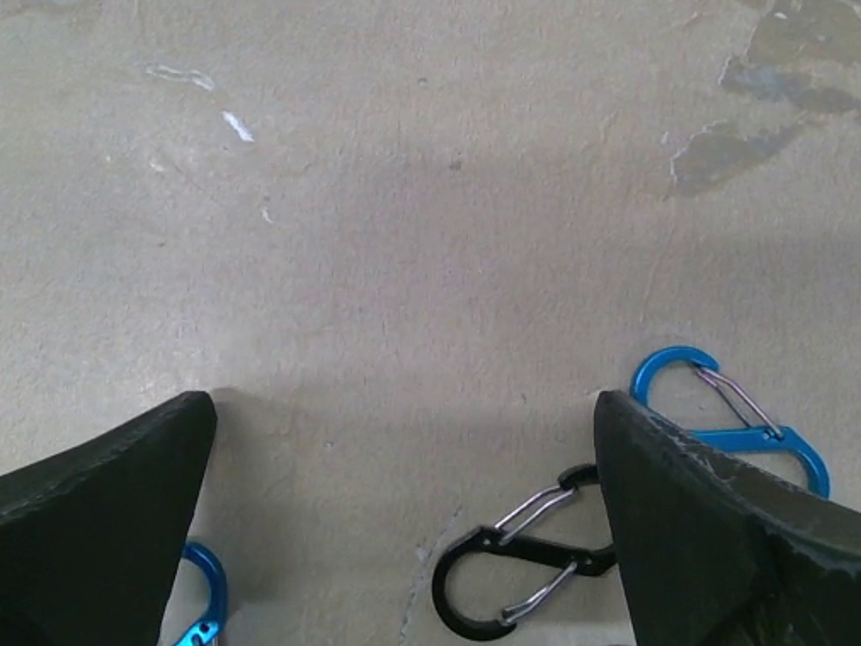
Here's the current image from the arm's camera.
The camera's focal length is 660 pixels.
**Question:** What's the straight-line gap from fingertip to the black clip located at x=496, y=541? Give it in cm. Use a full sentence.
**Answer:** The Euclidean distance from the gripper fingertips to the black clip located at x=496, y=541 is 3.7 cm.

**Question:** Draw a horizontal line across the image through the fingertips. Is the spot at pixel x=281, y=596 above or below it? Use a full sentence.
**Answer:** In the image, the spot at pixel x=281, y=596 is below the fingertips.

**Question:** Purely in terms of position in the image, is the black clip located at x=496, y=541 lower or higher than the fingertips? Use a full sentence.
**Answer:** In the image, the black clip located at x=496, y=541 appears lower than the fingertips.

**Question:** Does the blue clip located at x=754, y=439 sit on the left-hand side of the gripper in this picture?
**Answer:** no

